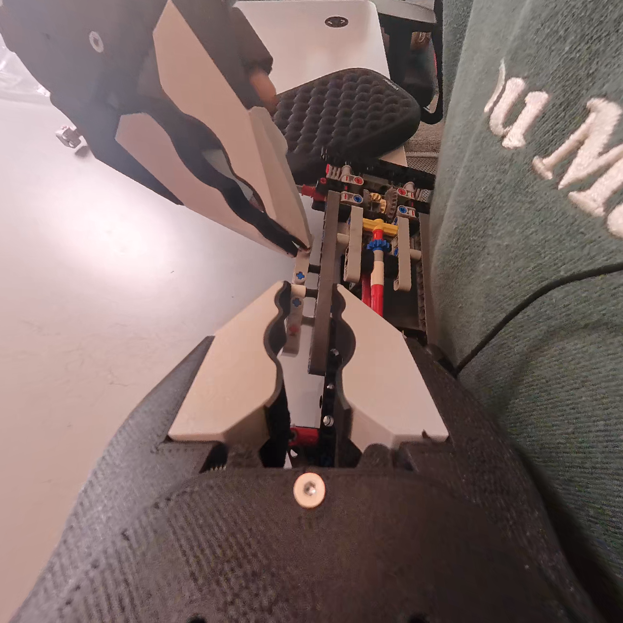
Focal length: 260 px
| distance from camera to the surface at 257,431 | 68 millimetres |
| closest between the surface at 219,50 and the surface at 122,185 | the surface at 219,50 |
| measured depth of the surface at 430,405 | 71 millimetres |
